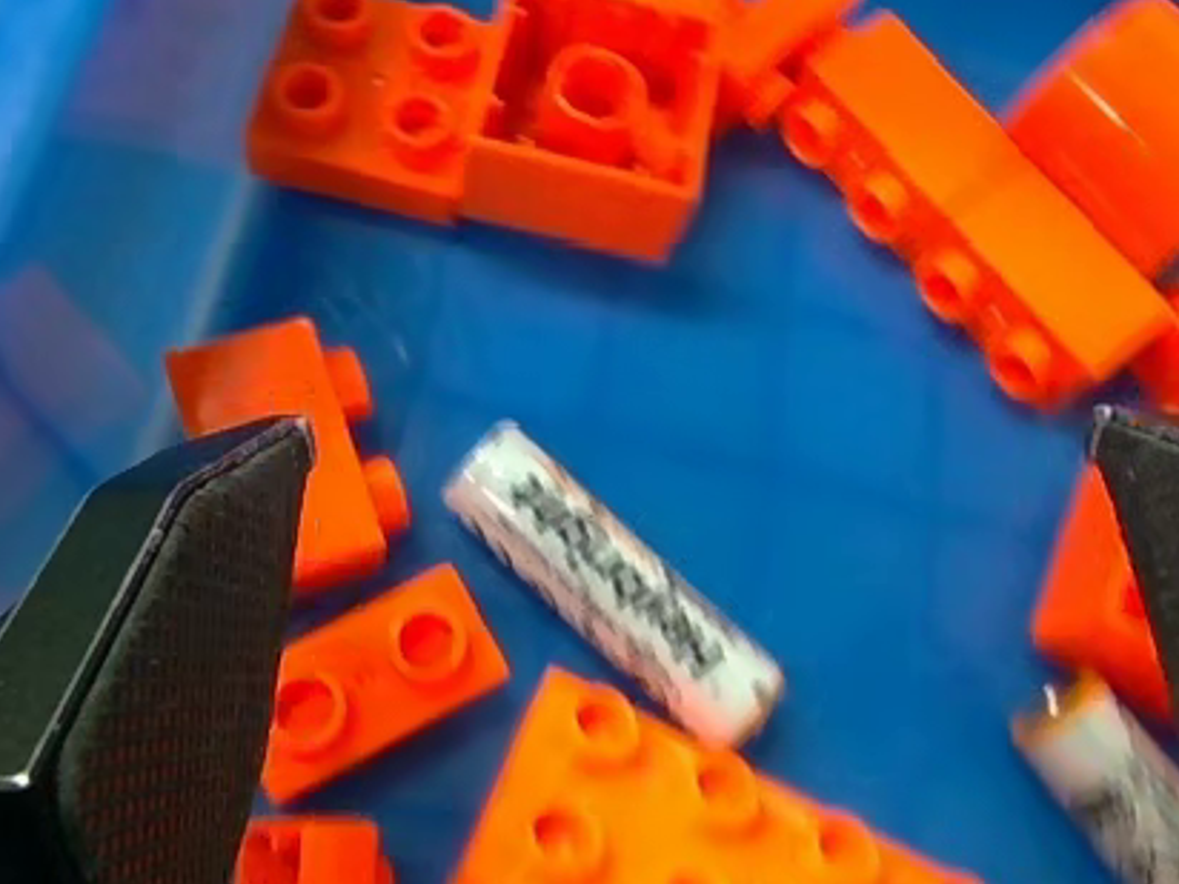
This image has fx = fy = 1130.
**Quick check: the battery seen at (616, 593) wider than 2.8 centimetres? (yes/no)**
no

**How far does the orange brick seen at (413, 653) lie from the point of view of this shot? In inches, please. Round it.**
5 inches

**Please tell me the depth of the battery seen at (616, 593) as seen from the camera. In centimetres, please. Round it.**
14 centimetres

